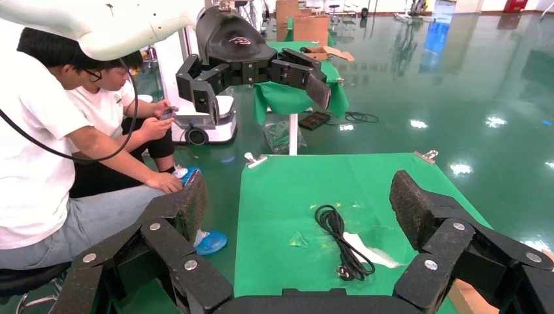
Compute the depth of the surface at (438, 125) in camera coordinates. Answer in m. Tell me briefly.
I'd say 2.33 metres.
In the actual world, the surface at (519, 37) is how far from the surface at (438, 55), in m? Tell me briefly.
I get 1.83 metres.
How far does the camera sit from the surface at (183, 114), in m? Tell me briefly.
2.23 metres from the camera.
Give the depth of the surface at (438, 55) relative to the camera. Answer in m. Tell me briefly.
Somewhere near 3.87 metres.
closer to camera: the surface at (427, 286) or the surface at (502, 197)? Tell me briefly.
The surface at (427, 286) is closest.
